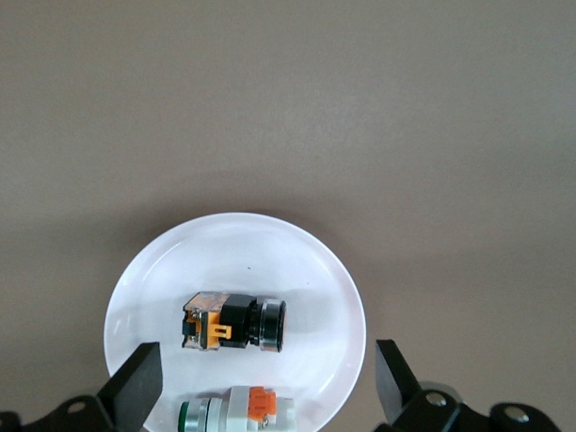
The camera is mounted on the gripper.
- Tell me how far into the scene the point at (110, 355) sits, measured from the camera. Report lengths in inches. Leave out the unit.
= 10.1
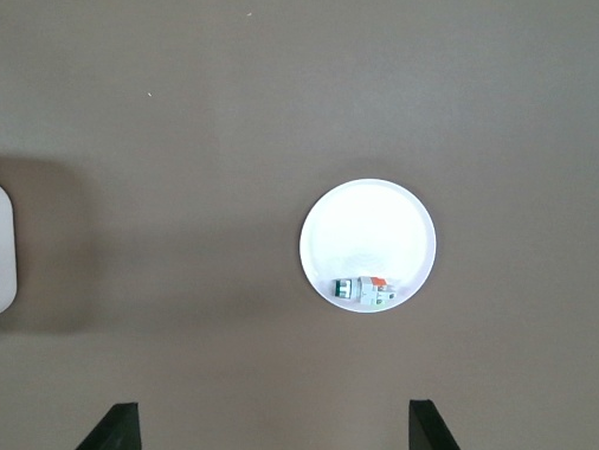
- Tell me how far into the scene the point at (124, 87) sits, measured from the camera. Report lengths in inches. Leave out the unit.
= 24.3
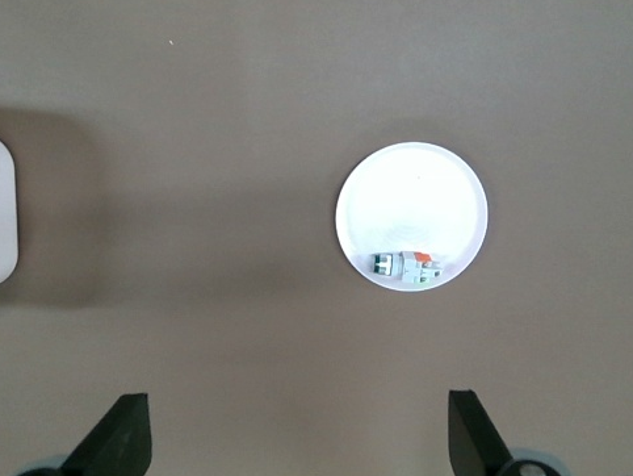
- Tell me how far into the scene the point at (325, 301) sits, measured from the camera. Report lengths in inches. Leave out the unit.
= 26.1
